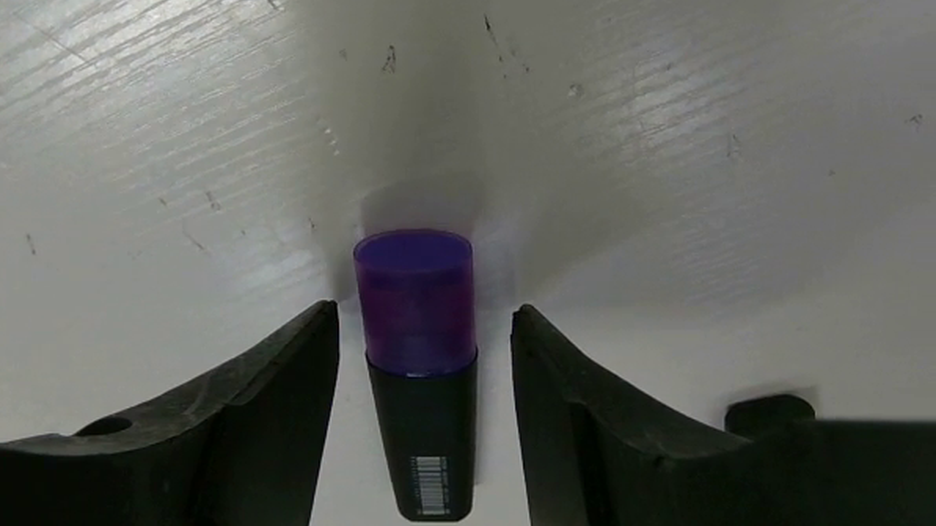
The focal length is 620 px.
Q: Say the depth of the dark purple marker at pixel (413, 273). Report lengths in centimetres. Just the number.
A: 12.8
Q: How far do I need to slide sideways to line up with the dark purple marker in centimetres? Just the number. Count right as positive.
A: -0.1
